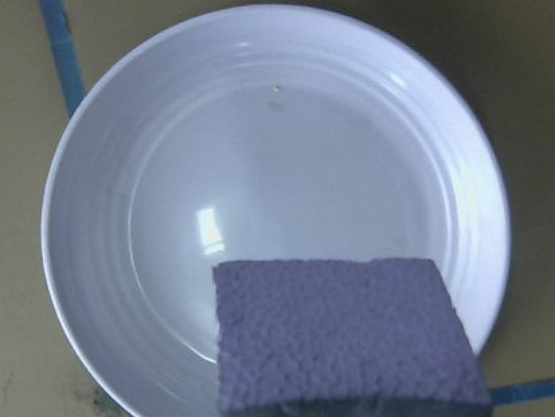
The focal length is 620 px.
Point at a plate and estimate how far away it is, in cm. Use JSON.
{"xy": [125, 182], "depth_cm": 27.3}
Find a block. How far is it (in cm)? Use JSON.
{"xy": [347, 369], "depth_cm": 12.9}
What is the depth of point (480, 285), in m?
0.275
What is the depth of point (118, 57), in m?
0.274
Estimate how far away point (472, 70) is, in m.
0.276
